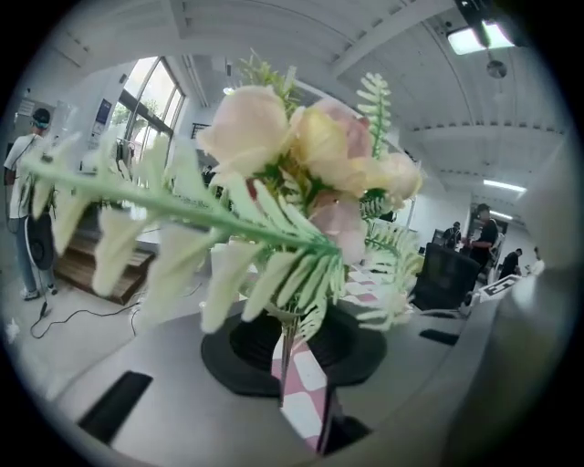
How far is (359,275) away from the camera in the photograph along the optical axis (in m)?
0.56

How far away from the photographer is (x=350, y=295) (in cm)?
40.6

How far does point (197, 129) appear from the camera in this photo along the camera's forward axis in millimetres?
4346

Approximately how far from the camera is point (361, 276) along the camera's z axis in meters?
0.54

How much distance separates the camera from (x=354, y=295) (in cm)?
40.3

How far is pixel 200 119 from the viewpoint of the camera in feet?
13.89

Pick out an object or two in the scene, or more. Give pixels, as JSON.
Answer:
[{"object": "pink bouquet", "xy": [310, 146]}]

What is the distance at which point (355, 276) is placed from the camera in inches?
21.41
